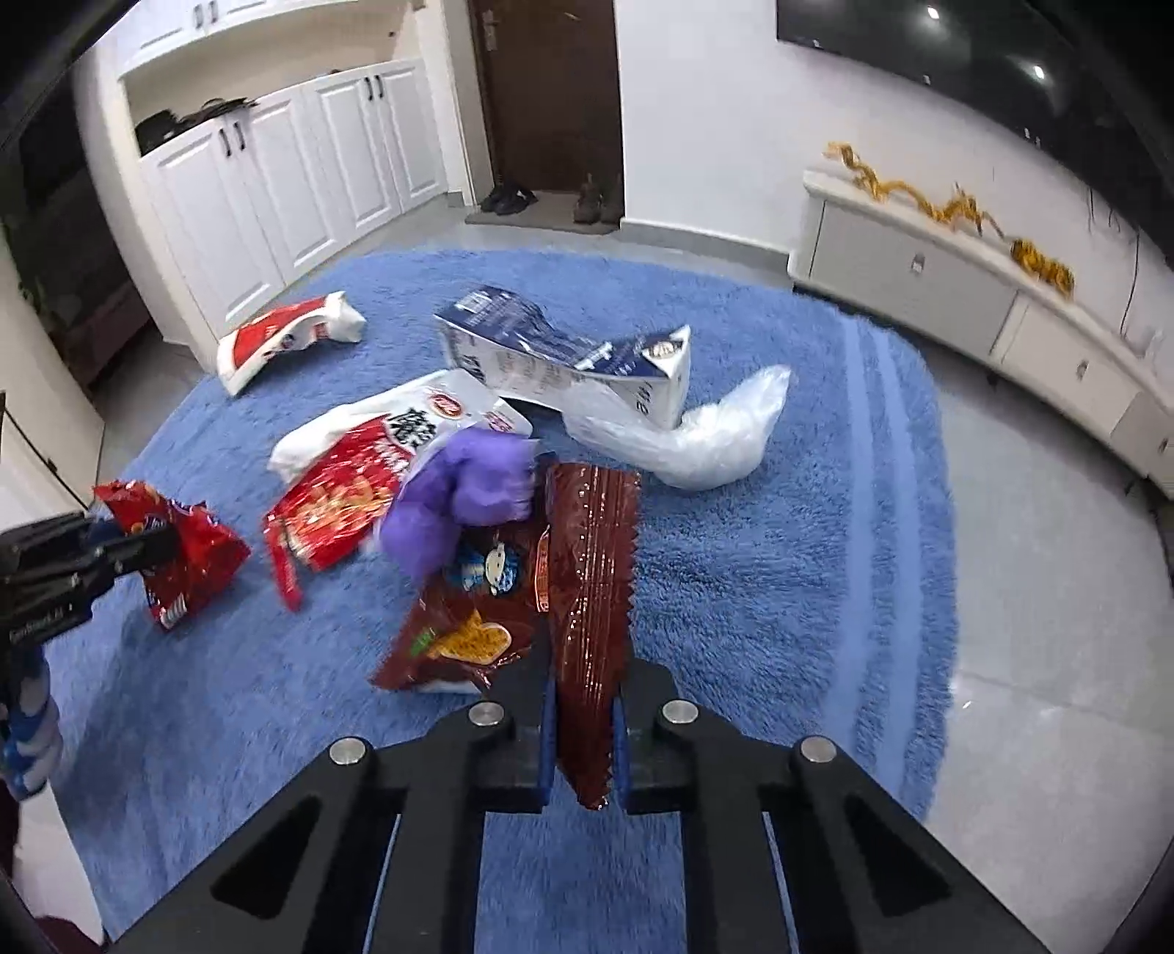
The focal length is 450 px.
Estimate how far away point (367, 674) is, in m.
0.15
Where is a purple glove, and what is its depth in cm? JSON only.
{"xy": [478, 481], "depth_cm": 14.8}
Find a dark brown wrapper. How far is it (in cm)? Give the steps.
Position in the image: (588, 501)
Edges: (551, 634), (628, 638)
Span in the image = √((628 − 551)² + (638 − 634)²) = 77 px
Real span ≈ 1.7 cm
Depth = focal length × real span ÷ span in the image = 450 × 1.7 ÷ 77 = 9.9 cm
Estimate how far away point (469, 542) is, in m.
0.16
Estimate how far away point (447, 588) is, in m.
0.15
